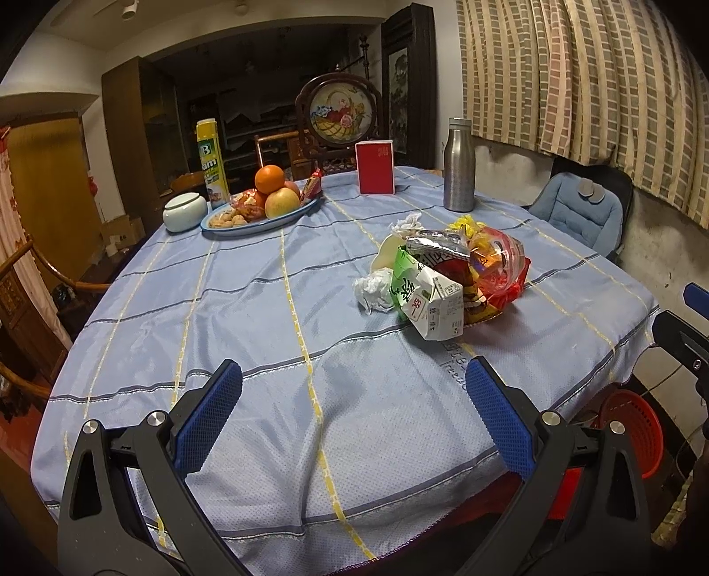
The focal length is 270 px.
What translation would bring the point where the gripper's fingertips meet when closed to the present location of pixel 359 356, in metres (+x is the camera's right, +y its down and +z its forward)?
(0.004, 0.032, 0.124)

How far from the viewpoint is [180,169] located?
2590 mm

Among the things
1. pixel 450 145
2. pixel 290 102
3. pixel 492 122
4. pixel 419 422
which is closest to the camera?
pixel 419 422

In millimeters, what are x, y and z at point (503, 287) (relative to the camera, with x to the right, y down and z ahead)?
(138, 1, 227)

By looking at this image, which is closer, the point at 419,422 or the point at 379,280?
the point at 419,422

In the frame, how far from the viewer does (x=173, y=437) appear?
0.058m

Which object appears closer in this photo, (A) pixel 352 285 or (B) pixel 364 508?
(B) pixel 364 508

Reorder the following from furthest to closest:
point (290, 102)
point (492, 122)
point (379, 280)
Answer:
1. point (290, 102)
2. point (492, 122)
3. point (379, 280)

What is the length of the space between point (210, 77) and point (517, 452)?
16.747 feet

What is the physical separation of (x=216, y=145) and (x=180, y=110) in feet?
11.749

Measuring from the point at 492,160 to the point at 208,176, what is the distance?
4.847 feet

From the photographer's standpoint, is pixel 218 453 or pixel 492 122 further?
pixel 492 122

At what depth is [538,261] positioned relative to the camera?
36.5cm

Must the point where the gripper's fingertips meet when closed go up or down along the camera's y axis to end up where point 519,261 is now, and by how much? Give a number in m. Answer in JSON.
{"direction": "up", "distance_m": 0.058}

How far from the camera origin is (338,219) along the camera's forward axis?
56.6 cm

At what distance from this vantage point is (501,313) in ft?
0.930

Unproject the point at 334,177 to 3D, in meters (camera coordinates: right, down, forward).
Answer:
(-0.070, -0.380, 0.907)

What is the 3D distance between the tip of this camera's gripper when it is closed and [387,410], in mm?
97

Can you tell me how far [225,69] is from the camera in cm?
293.8

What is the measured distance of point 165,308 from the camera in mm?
346

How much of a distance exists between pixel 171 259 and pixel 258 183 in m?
0.261

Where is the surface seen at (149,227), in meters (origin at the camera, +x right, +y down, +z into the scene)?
(-1.801, -0.519, 1.863)

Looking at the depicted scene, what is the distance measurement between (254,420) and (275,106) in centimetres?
499.4

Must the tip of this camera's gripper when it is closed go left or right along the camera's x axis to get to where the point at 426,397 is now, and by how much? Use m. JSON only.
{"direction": "right", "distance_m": 0.059}

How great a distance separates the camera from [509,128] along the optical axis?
3.470 feet

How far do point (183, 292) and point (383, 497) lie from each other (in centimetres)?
40.1

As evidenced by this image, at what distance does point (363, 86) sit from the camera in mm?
651
